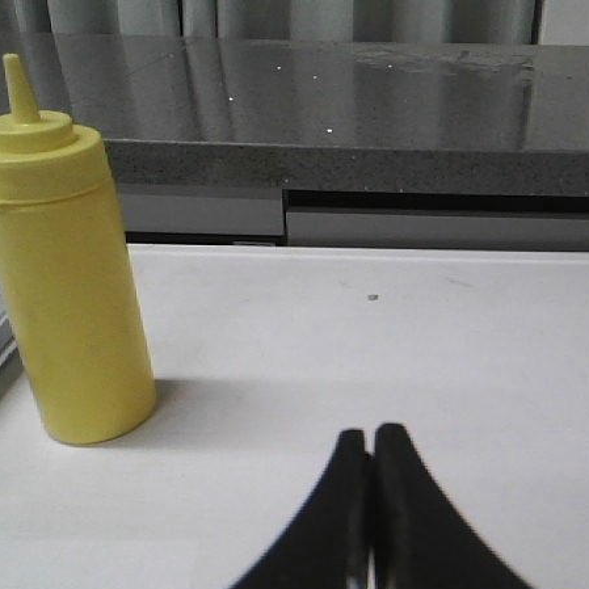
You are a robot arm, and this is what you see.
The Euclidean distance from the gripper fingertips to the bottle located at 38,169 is 9.5 inches.
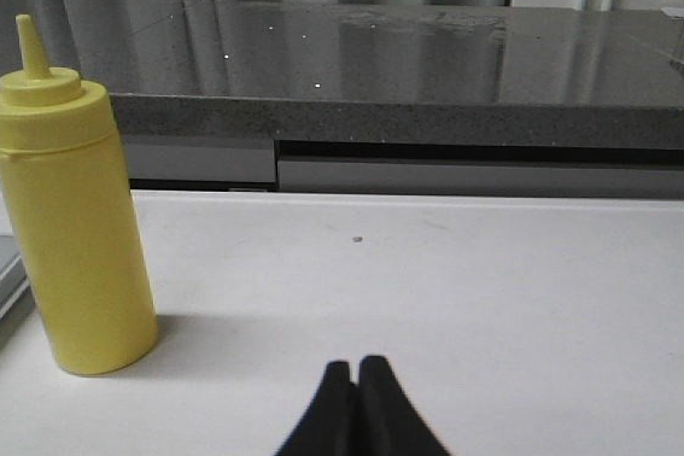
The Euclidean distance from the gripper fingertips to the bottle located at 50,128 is 9.5 inches.
